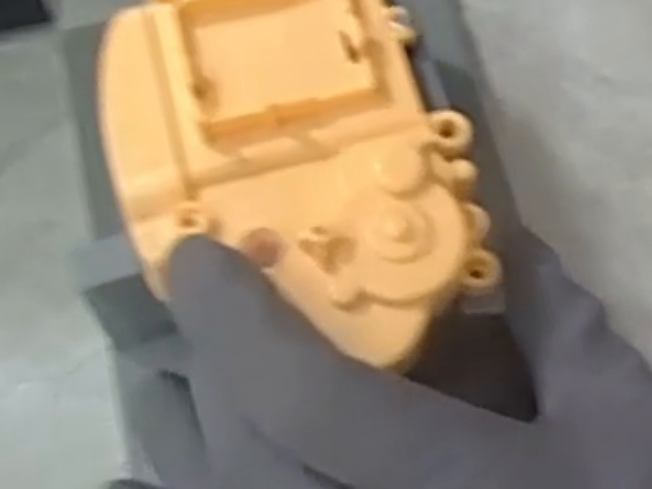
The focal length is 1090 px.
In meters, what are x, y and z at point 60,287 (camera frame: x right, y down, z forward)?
(-0.068, 0.011, 0.287)

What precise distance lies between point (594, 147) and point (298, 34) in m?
0.097

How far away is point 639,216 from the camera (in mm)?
290

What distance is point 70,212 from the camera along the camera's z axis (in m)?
0.296

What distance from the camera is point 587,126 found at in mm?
299

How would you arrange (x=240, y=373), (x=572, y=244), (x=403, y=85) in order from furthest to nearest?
(x=572, y=244) → (x=403, y=85) → (x=240, y=373)

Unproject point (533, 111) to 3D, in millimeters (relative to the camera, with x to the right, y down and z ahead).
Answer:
(58, -37, 300)

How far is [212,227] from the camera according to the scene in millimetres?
233

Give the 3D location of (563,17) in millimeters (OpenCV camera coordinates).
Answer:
(70, -67, 317)

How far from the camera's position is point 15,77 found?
312 millimetres

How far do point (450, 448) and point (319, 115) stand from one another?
79 millimetres

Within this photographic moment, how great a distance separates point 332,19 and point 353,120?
0.026 metres

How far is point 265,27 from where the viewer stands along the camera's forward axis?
0.248m

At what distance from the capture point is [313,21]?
0.813 ft

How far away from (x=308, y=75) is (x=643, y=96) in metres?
0.111

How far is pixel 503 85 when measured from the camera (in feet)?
0.996

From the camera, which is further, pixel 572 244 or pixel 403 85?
pixel 572 244

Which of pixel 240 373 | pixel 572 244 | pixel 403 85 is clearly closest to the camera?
pixel 240 373

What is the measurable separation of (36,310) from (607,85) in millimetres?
168

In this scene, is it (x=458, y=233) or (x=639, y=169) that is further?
(x=639, y=169)

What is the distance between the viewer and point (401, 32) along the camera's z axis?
0.812 ft

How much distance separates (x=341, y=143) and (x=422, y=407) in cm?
6.3
